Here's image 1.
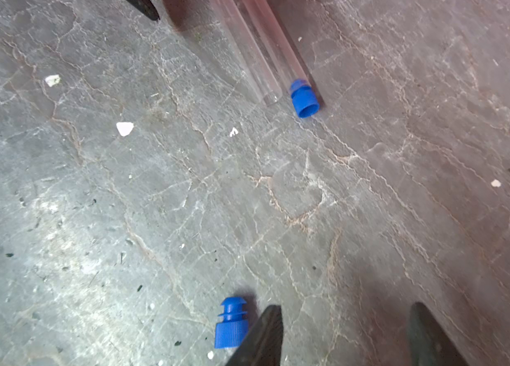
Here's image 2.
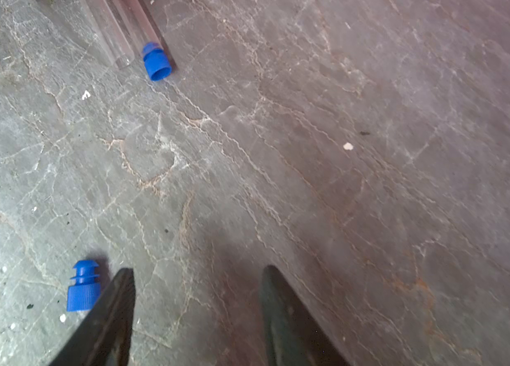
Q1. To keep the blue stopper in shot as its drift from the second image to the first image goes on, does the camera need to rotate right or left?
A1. right

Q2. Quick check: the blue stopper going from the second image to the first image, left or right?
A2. right

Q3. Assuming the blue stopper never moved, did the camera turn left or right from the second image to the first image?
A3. left

